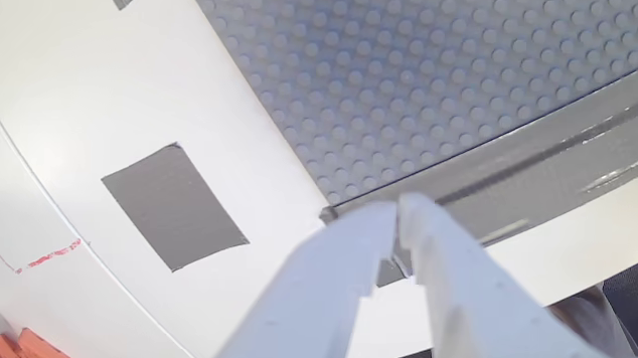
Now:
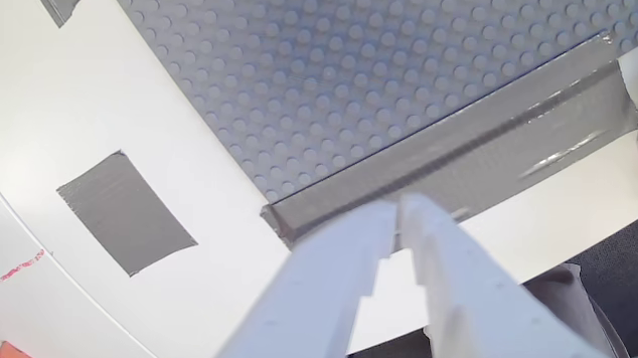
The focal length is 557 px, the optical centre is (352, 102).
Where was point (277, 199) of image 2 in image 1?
[339, 202]
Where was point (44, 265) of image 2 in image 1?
[79, 255]
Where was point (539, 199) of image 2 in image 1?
[595, 215]
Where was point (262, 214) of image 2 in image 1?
[321, 216]
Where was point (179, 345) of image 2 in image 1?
[215, 345]
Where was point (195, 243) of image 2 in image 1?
[247, 242]
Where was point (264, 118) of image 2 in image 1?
[335, 118]
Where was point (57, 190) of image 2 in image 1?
[102, 179]
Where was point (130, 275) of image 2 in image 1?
[172, 270]
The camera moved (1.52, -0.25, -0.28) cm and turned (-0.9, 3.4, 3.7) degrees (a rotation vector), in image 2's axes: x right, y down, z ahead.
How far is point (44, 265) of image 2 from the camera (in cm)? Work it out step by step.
In image 1: (79, 255)
Lens distortion: too large to triangulate
Estimated depth ≈ 25.0 cm
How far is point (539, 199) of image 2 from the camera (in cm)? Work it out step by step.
In image 1: (595, 215)
Lens distortion: too large to triangulate
Estimated depth ≈ 22.3 cm
